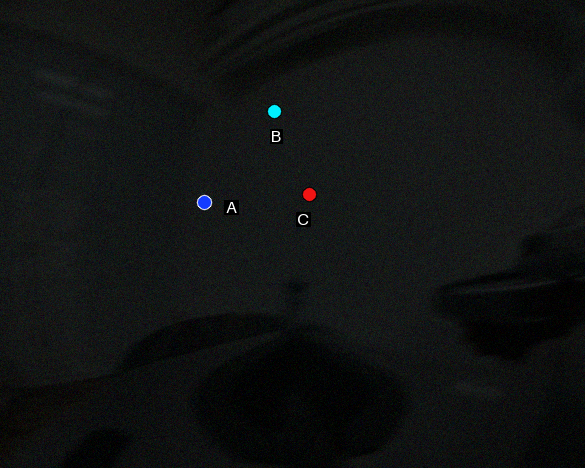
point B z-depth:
131.3 centimeters
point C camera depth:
102.1 centimeters
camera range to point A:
152.3 centimeters
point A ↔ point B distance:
100.6 centimeters
